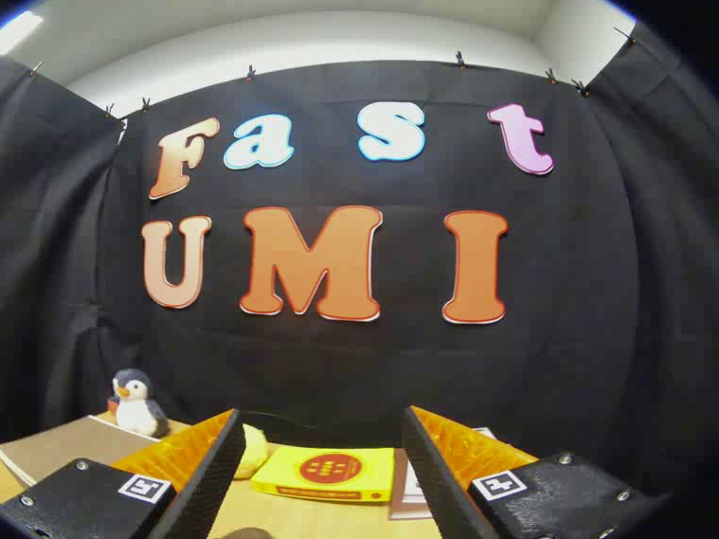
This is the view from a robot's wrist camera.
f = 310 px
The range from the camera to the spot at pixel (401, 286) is 0.716 m.
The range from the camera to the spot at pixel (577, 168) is 0.694 m.
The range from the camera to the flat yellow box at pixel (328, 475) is 0.432 m.
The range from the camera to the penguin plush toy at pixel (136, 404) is 0.509 m.
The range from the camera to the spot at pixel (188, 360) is 0.776 m.
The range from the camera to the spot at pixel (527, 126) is 0.724 m.
